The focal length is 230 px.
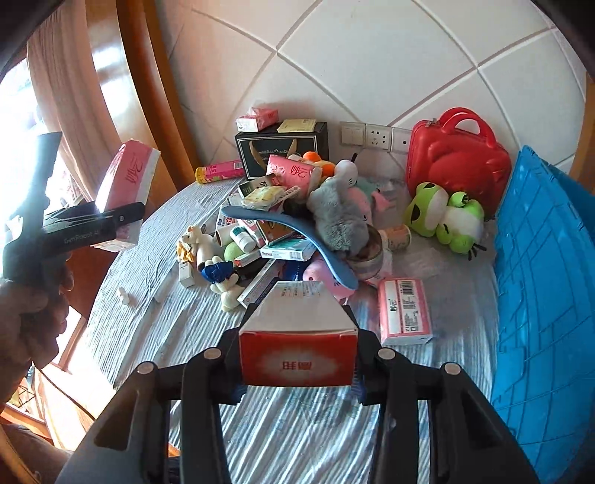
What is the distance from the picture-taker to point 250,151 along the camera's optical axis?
0.669 meters

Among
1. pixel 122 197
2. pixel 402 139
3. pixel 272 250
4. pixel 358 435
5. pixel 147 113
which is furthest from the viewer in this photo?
pixel 147 113

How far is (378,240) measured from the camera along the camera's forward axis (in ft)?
1.293

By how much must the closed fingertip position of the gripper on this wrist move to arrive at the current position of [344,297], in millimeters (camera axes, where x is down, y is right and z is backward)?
(47, 88, -292)

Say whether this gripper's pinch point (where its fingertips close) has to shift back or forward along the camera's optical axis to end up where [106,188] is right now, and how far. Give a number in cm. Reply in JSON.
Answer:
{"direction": "forward", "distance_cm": 4.8}

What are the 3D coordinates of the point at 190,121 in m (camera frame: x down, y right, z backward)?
(-0.572, -0.461, -0.801)

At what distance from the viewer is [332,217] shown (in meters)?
0.382

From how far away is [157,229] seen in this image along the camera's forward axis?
0.688 meters

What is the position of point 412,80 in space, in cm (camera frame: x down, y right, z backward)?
(-48.5, 32.4, -44.7)

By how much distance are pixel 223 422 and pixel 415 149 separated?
2.415 feet

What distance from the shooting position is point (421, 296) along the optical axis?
366 mm

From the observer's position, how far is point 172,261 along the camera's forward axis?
1.896ft

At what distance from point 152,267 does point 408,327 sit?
0.658 meters

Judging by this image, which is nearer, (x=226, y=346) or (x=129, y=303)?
(x=226, y=346)

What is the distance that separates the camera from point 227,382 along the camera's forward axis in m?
0.070

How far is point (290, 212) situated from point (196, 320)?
0.305 metres

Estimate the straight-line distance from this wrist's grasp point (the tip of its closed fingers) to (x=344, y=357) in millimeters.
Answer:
55

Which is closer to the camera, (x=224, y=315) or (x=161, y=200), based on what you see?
(x=224, y=315)

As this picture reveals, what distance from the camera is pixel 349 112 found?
60.5 cm

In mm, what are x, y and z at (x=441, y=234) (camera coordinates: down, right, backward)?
(-43, 340, -463)

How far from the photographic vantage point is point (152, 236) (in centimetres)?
66.9

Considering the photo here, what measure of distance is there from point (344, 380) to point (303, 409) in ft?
1.045

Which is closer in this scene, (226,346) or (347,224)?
(226,346)

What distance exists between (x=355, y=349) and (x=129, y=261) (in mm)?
775

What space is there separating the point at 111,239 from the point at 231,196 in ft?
1.868

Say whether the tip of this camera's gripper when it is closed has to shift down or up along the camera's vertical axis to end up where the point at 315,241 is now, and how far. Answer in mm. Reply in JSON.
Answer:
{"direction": "up", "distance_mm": 56}

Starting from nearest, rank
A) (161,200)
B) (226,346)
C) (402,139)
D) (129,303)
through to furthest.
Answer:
(226,346) < (129,303) < (402,139) < (161,200)
